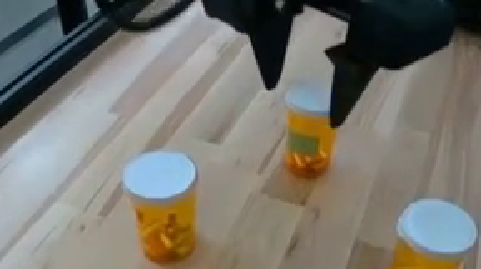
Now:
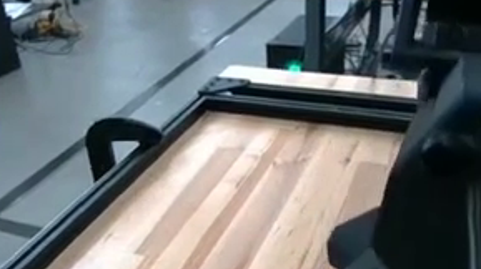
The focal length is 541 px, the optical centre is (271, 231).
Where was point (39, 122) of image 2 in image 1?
out of view
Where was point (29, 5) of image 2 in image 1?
out of view
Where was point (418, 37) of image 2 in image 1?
moved
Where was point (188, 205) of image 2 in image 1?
[167, 65]
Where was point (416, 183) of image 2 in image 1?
moved
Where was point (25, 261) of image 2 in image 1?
out of view
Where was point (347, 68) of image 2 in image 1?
out of view
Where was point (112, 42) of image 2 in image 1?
out of view
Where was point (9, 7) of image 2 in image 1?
out of view
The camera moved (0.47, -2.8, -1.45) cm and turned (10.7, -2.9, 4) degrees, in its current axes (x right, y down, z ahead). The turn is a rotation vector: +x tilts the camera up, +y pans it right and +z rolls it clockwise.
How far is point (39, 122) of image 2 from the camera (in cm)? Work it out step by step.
In image 1: out of view, so can't triangulate
Depth by eye: about 278.3 cm
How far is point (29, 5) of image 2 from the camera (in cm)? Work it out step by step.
In image 1: out of view, so can't triangulate
Depth by eye: about 379.7 cm
